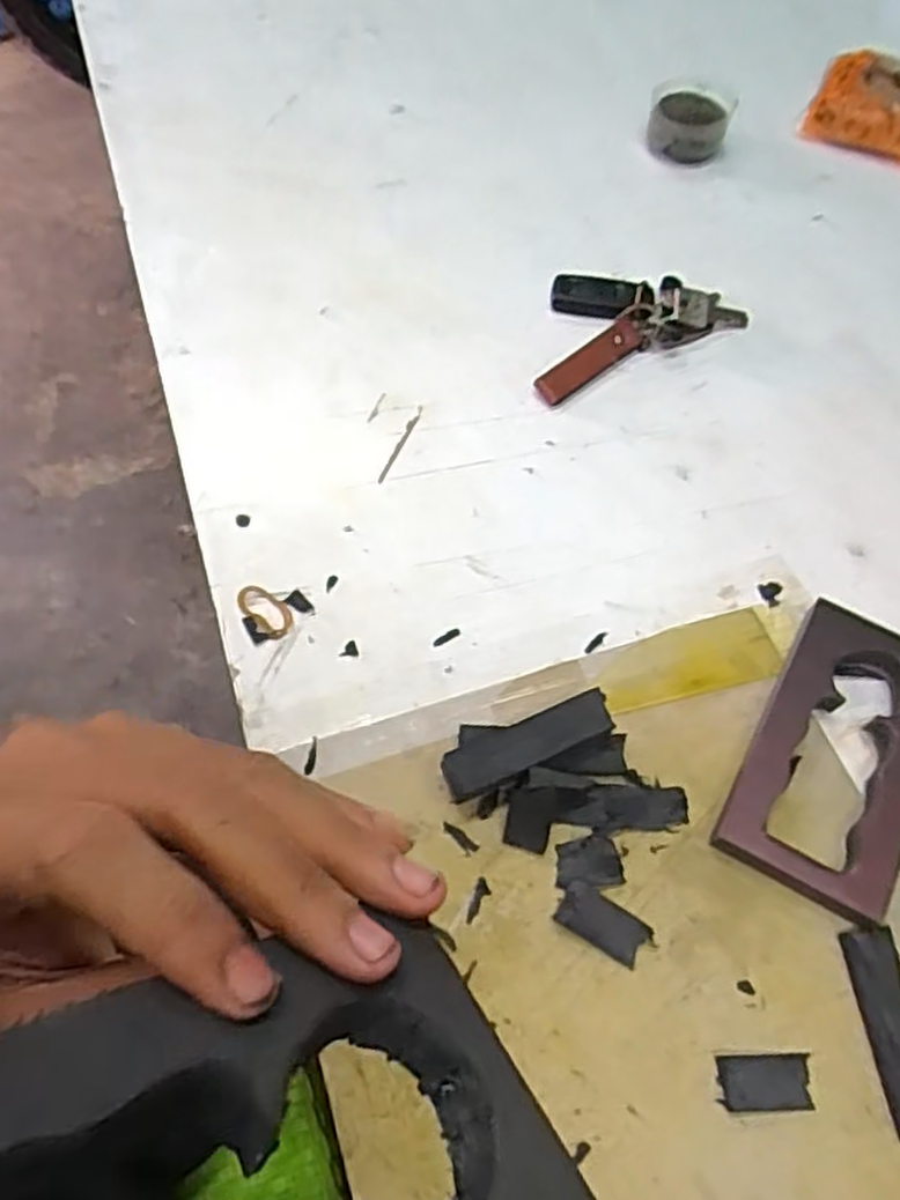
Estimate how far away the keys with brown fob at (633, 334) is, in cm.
57.0
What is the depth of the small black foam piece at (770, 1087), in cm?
36.1
